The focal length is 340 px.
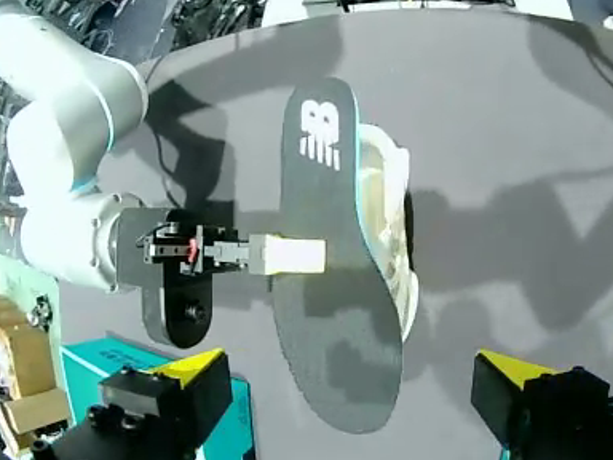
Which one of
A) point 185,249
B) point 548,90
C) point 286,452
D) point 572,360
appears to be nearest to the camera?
point 185,249

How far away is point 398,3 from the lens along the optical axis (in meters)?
0.717

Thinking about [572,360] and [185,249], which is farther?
[572,360]

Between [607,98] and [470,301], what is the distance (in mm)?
385

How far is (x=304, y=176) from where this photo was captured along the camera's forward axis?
24.1 cm

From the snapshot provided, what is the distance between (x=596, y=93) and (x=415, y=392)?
52.3 centimetres

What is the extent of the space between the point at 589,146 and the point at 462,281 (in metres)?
0.277

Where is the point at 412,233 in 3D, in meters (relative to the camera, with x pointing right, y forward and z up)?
(0.138, 0.427, -0.005)

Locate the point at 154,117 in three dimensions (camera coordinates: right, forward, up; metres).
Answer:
(-0.320, 0.618, 0.226)

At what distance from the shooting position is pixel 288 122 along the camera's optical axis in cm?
25.2

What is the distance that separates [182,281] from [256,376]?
0.997 ft

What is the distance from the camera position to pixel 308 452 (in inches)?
17.91

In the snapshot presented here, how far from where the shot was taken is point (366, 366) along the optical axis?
0.210 m

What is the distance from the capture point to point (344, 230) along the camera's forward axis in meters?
0.224

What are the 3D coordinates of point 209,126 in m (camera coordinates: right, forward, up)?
(-0.174, 0.560, 0.178)

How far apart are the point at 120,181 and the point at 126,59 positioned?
1.756 metres

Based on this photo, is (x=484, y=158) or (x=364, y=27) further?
(x=364, y=27)

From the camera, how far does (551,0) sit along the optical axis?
1.758 ft

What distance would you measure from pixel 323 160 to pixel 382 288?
9.7 cm

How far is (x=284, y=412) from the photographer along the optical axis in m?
0.474

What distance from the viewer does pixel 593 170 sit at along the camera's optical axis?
0.337 meters

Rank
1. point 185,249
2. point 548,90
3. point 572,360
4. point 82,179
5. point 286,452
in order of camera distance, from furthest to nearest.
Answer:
point 286,452 > point 548,90 > point 572,360 > point 82,179 > point 185,249

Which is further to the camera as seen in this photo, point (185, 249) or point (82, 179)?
point (82, 179)
